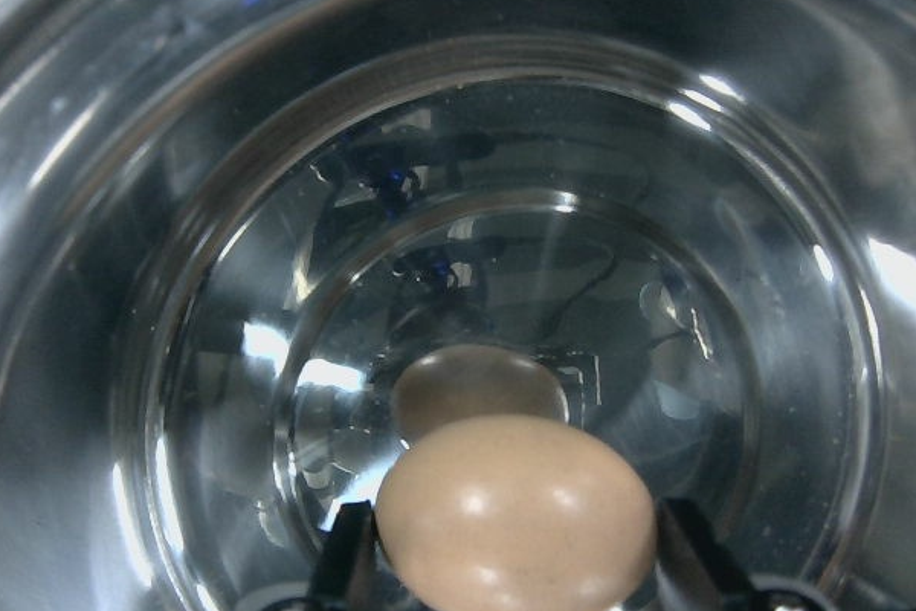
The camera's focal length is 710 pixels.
How much should the hand move up or down, in its own frame, to line up with the egg at 518,523? Report lengths in m.
Answer: Up 0.012 metres
